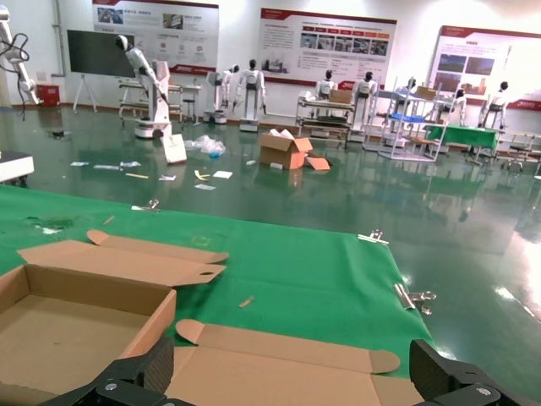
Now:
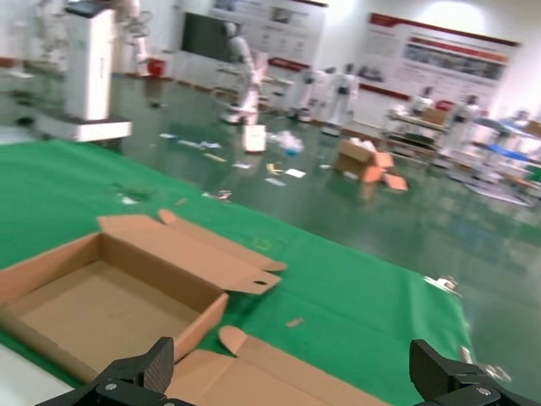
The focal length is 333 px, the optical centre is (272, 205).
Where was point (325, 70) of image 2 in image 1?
[230, 70]
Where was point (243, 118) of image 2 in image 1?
[157, 131]
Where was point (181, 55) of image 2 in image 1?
[74, 77]
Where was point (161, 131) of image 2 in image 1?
[70, 160]
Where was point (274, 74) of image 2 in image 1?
[179, 81]
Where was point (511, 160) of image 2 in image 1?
[411, 124]
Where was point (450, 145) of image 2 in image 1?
[359, 121]
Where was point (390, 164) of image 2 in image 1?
[310, 148]
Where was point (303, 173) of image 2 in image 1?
[231, 173]
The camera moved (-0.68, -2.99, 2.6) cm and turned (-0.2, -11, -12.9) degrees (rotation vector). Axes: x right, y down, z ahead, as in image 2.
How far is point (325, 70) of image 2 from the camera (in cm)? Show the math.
In image 1: (230, 70)
Lens distortion: small
Without the rotation = (230, 70) rotated by (0.2, 11, 12.9) degrees = (325, 69)
Parallax in y = 69 − 70 = -1 px, too small to triangulate
Depth ≈ 627.7 cm
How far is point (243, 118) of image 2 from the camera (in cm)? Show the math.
In image 1: (157, 131)
Lens distortion: small
Without the rotation = (157, 131) rotated by (0.2, 11, 12.9) degrees = (243, 117)
Parallax in y = 117 − 118 = -1 px, too small to triangulate
Depth ≈ 568.7 cm
